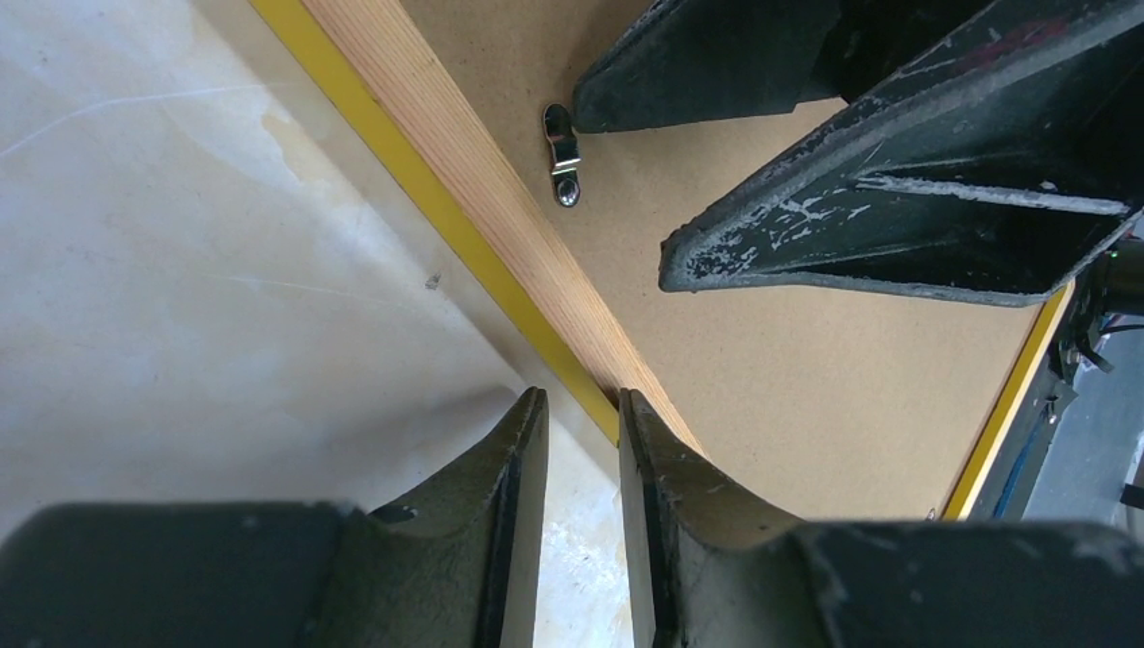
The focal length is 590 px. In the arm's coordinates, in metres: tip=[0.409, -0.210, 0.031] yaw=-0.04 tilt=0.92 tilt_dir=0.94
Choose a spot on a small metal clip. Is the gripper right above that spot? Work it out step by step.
Small metal clip: at (557, 120)
Where the gripper would land: (564, 393)
Offset right in the picture ≈ -0.005 m
Offset up in the picture ≈ 0.069 m
Picture right, in the arm's axes = (cos(yaw), sin(yaw)) = (cos(-0.04), sin(-0.04)) = (0.999, -0.040)
Picture up, in the arm's axes = (-sin(yaw), cos(yaw)) = (0.040, 0.999)
Move = offset right × picture right + offset up × picture up = -0.005 × (0.999, -0.040) + 0.069 × (0.040, 0.999) = (-0.002, 0.069) m
New position = tip + move = (0.409, -0.210) + (-0.002, 0.069) = (0.407, -0.141) m
Length of the move = √((-0.002)² + 0.069²) = 0.069 m
Lined up (within 0.02 m)? 0.069 ≥ 0.02, so no
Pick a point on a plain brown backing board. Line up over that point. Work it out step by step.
Plain brown backing board: at (831, 385)
Where the gripper would land: (564, 393)
Offset right in the picture ≈ 0.137 m
Offset up in the picture ≈ -0.019 m
Picture right, in the arm's axes = (cos(yaw), sin(yaw)) = (cos(-0.04), sin(-0.04)) = (0.999, -0.040)
Picture up, in the arm's axes = (-sin(yaw), cos(yaw)) = (0.040, 0.999)
Move = offset right × picture right + offset up × picture up = 0.137 × (0.999, -0.040) + (-0.019) × (0.040, 0.999) = (0.136, -0.024) m
New position = tip + move = (0.409, -0.210) + (0.136, -0.024) = (0.545, -0.234) m
Length of the move = √(0.136² + (-0.024)²) = 0.138 m
Lined up before the move (within 0.02 m)? 0.138 ≥ 0.02, so no
